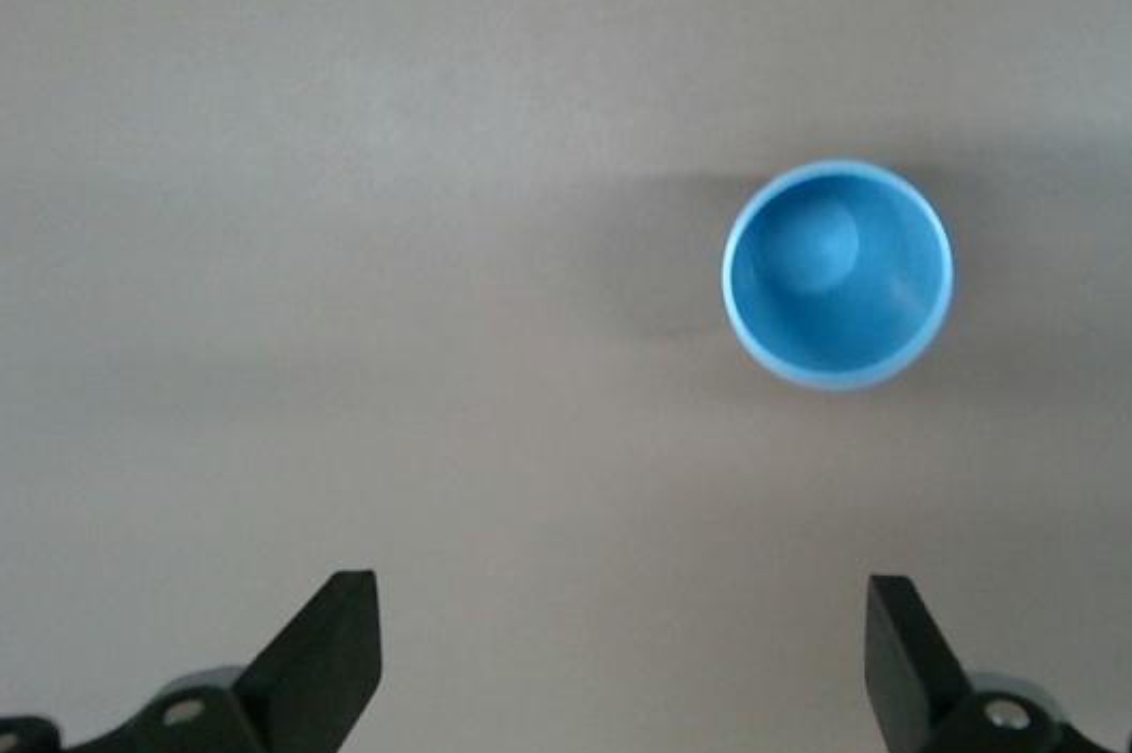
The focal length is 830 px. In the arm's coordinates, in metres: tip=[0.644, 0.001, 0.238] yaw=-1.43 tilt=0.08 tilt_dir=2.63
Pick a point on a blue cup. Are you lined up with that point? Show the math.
Blue cup: pixel (835, 270)
Spot straight below the gripper: (676, 369)
Gap right in the image ≈ 0.072 m
Gap up in the image ≈ 0.046 m
Image right, in the arm's axes = (cos(yaw), sin(yaw)) = (cos(-1.43), sin(-1.43)) = (0.140, -0.990)
Image up, in the arm's axes = (-sin(yaw), cos(yaw)) = (0.990, 0.140)
Move = gap right * image right + gap up * image up = 0.072 * (0.140, -0.990) + 0.046 * (0.990, 0.140) = (0.056, -0.065) m
Goal = tip + move = (0.644, 0.001) + (0.056, -0.065) = (0.700, -0.064) m
Length of the move = sqrt(0.056^2 + (-0.065)^2) = 0.086 m
Lined up (within 0.02 m)? 0.086 >= 0.02, so no
